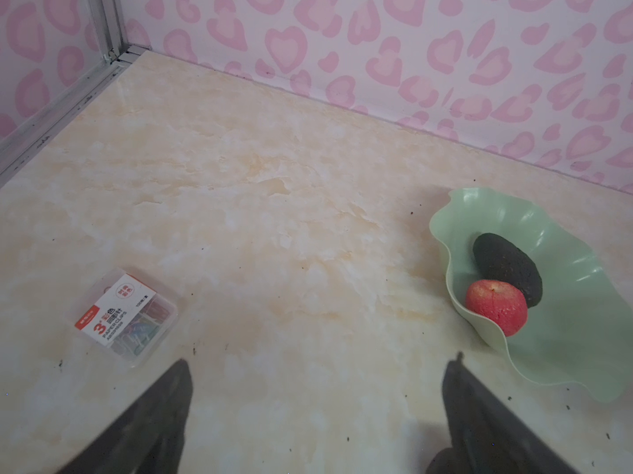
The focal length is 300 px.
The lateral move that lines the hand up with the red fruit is 18 cm right.
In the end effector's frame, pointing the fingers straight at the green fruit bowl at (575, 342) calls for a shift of 29 cm right and 18 cm down.
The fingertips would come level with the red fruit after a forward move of 16 cm.
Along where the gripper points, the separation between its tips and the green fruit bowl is 16 cm.
